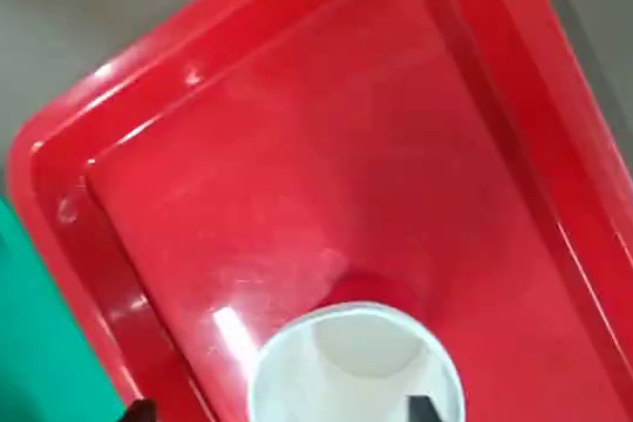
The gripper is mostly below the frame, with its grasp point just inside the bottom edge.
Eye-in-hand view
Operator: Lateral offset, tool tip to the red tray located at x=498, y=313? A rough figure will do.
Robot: 0.10 m right or so.
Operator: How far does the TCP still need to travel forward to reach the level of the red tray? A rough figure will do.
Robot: Approx. 0.07 m.
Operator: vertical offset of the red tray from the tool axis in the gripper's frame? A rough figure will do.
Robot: Just 0.01 m up.
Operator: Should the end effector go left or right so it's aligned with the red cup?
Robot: Looks like right.
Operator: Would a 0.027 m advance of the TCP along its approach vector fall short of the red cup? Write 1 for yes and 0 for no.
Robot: 1
